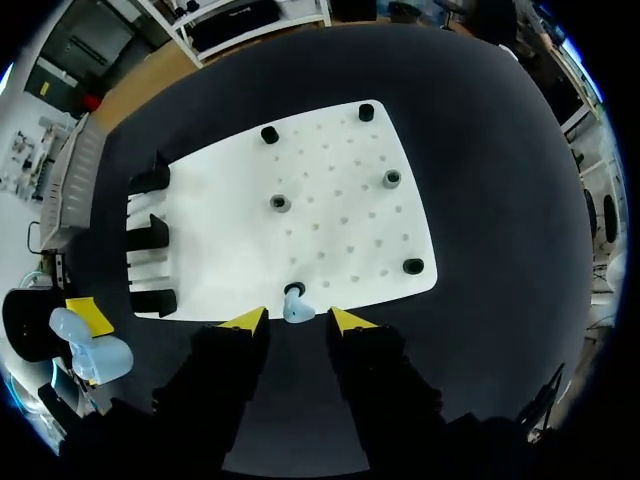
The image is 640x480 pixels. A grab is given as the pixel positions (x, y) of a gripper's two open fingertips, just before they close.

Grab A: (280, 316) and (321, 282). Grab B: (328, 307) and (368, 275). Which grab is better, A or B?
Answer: A

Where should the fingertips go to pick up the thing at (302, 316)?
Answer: [[279, 313], [322, 283]]

